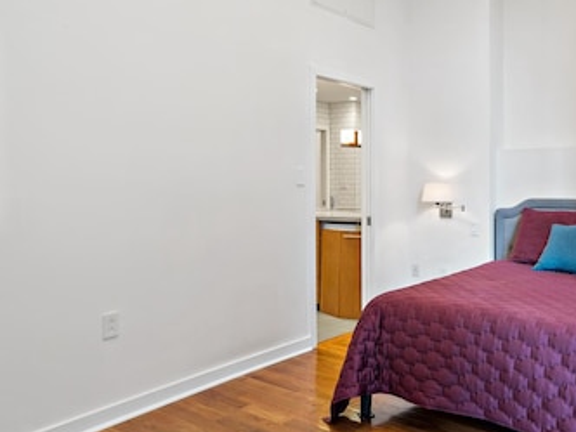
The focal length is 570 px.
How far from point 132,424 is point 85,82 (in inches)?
66.8

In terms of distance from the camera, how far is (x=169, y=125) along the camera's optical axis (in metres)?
3.26

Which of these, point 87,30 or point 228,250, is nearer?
point 87,30

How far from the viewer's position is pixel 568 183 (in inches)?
162

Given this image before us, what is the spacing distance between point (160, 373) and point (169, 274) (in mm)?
531

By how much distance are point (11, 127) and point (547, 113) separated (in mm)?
3676

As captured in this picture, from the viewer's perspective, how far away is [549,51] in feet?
14.1

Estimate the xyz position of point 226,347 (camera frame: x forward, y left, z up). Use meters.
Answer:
(3.61, 0.35, -0.80)

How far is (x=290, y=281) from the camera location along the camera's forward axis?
4.00 m

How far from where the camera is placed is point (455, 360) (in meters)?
2.53

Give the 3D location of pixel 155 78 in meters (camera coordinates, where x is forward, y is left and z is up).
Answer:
(3.19, 0.69, 0.74)

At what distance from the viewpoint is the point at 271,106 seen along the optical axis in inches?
149

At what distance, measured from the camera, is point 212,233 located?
3.51 metres

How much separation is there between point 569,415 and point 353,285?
2.85 m

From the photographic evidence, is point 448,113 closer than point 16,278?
No

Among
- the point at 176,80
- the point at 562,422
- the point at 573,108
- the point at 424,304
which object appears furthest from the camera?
the point at 573,108

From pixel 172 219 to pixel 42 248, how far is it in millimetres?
689

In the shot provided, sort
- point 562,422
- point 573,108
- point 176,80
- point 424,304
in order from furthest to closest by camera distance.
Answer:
point 573,108, point 176,80, point 424,304, point 562,422

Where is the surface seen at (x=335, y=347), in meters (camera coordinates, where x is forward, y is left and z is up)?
(4.13, -0.36, -0.95)

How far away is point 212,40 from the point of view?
345 centimetres

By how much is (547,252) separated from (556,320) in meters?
1.35

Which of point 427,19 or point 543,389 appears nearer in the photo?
point 543,389

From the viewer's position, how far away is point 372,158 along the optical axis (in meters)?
4.62
